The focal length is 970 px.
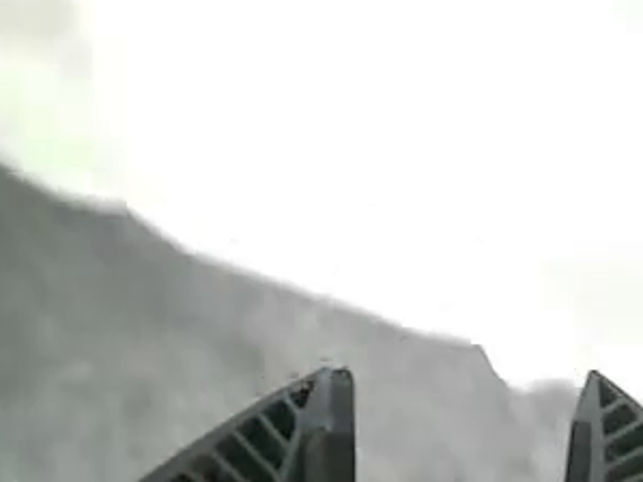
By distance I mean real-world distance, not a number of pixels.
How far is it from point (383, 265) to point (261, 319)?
3.0 cm

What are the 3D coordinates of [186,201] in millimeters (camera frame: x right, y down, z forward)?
(-28, -8, 209)

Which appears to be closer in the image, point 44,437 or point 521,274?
point 521,274

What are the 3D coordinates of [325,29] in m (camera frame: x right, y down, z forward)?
(0.001, -0.042, 0.194)

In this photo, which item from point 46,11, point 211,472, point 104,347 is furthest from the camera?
point 104,347

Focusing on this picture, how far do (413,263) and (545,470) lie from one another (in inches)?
2.44

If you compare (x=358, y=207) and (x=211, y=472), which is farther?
(x=358, y=207)

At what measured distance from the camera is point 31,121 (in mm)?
203

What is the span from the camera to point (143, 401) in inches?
9.00

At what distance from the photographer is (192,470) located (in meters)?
0.109

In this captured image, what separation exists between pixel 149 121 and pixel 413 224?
5.9cm

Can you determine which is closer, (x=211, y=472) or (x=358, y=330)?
(x=211, y=472)

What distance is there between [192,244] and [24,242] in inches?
1.41

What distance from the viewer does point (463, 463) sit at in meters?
0.228

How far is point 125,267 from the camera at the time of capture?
0.713 ft

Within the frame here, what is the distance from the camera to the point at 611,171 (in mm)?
198

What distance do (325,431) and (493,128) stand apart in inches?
3.82

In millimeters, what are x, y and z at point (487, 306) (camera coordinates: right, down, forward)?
(37, 15, 212)

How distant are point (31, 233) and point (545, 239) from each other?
0.363 ft

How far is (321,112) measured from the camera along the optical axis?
0.656 feet

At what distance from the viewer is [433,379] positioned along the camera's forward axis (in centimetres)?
22.1

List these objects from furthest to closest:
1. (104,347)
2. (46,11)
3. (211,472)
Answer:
(104,347) > (46,11) > (211,472)

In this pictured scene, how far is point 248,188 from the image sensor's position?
8.15 inches
